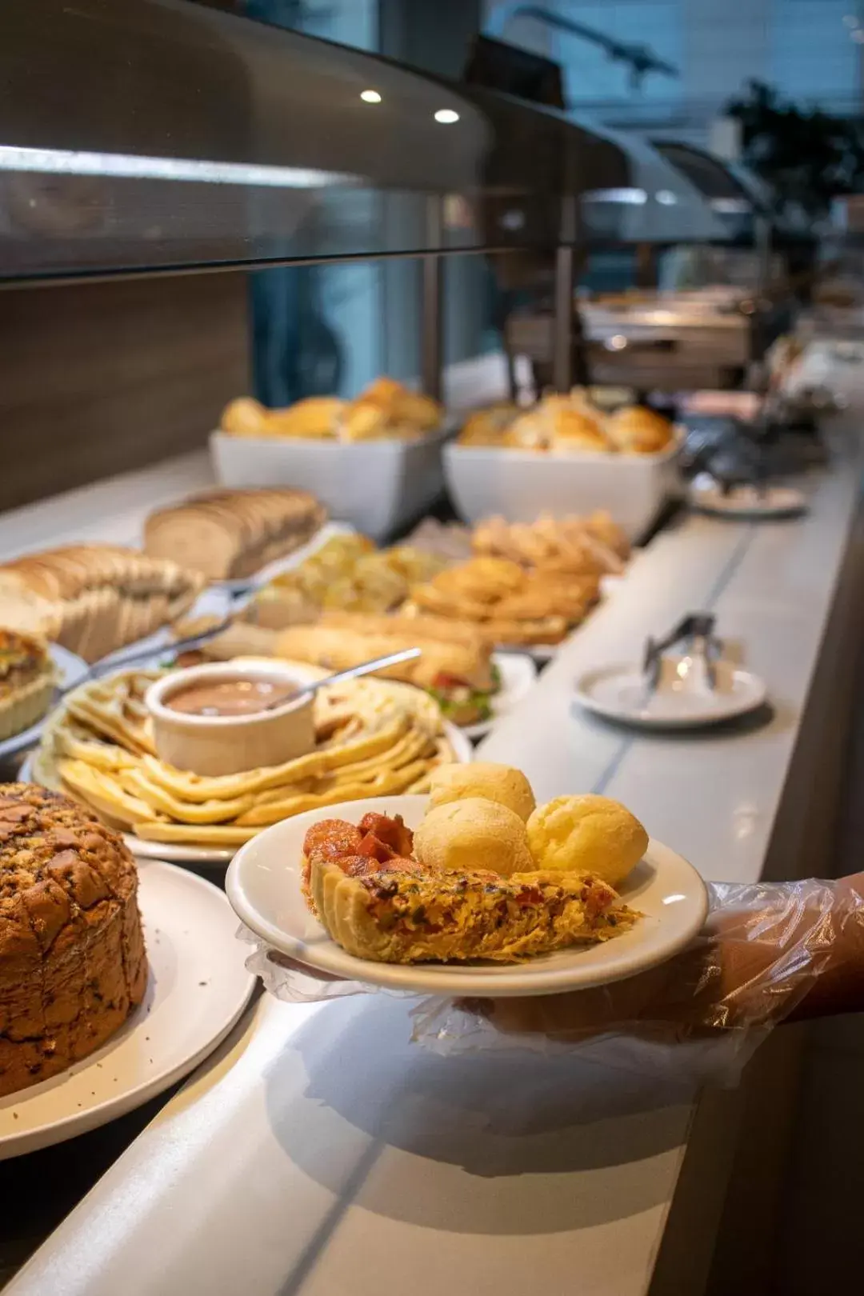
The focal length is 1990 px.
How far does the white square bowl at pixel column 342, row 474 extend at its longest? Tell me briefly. Best guess, 0.24 metres.
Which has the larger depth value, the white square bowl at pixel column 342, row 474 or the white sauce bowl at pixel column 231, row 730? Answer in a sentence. My answer is the white square bowl.
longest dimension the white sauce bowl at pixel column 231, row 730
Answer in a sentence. I make the white sauce bowl at pixel column 231, row 730 about 0.11 metres.
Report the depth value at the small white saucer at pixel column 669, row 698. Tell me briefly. Somewhere near 1.57 metres.
